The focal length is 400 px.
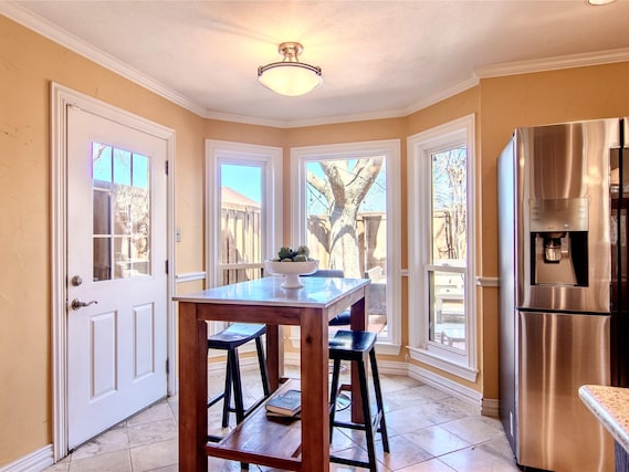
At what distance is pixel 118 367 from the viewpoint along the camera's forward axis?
8.70 ft

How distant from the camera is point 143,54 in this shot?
252 cm

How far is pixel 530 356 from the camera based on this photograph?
211cm

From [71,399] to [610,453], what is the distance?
2.87 metres

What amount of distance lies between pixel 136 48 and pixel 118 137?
579 mm

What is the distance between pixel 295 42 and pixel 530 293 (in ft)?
6.28

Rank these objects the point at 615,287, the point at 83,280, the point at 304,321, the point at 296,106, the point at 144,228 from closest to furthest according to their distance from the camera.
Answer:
the point at 304,321 → the point at 615,287 → the point at 83,280 → the point at 144,228 → the point at 296,106

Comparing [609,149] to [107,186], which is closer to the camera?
[609,149]

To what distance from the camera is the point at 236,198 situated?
12.6 feet

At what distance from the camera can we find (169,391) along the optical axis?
316 centimetres

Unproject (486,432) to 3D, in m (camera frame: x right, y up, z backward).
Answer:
(1.10, -1.26, -2.58)

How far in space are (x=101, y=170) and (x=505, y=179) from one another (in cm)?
251

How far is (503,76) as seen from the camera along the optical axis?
9.06 ft

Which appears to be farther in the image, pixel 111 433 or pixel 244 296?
pixel 111 433

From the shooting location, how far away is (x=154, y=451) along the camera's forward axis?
2.33 meters

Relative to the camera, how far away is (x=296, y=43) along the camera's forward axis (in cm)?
236

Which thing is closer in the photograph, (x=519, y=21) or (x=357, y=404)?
(x=519, y=21)

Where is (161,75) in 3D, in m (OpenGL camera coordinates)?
(-1.10, 1.15, -2.86)

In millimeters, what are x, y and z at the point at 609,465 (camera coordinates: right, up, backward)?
(1439, -1121, -1974)

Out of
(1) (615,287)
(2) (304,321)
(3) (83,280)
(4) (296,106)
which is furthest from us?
(4) (296,106)

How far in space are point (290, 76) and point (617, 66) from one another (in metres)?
2.12

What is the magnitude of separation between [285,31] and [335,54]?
0.43 m

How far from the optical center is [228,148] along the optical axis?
3.73 m
